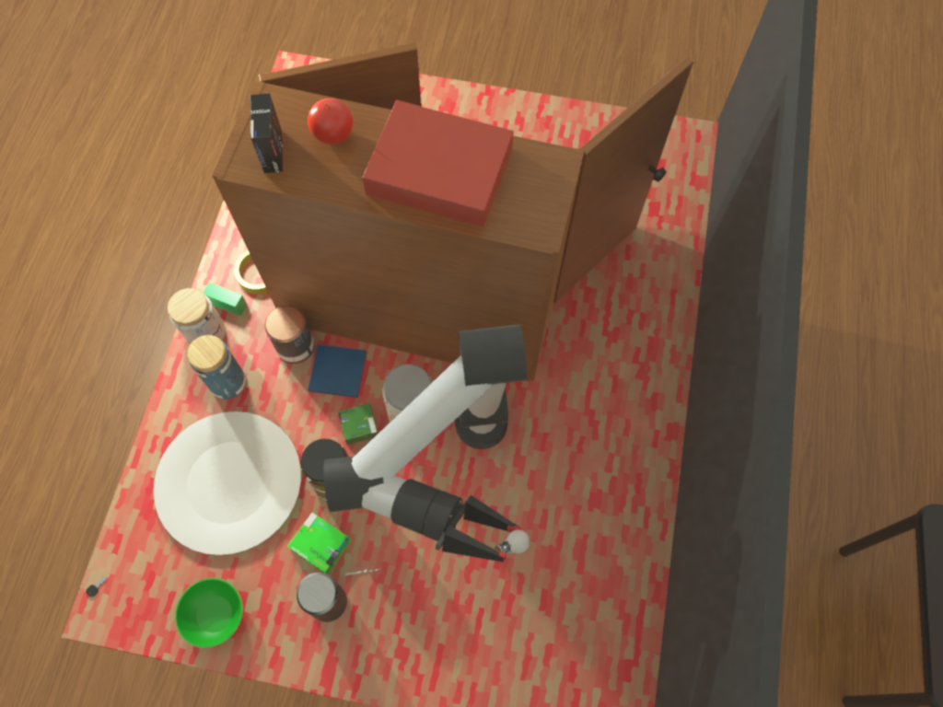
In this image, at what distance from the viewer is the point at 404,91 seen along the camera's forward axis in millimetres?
1386

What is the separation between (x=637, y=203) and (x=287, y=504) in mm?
859

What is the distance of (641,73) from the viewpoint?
2935mm

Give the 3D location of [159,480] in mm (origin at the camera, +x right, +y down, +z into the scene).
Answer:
(-561, 228, 1527)

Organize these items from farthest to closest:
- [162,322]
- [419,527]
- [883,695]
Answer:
[162,322] > [883,695] > [419,527]

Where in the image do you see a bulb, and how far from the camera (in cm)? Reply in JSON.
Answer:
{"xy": [514, 542], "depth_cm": 113.2}

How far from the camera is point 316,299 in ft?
4.979

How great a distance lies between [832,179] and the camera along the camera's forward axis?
2.767 m

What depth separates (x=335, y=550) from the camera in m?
1.467

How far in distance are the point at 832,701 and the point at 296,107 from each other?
76.04 inches

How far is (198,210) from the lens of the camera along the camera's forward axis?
106.87 inches

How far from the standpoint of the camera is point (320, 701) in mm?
2150

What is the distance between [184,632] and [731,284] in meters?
1.078

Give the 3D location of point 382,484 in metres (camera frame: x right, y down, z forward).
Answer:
(-0.122, 0.181, 1.168)

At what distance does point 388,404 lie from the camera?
1.456m

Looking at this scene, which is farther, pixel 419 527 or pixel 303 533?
pixel 303 533

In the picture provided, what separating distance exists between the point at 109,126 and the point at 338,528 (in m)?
1.970

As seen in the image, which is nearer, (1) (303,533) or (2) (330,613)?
(2) (330,613)
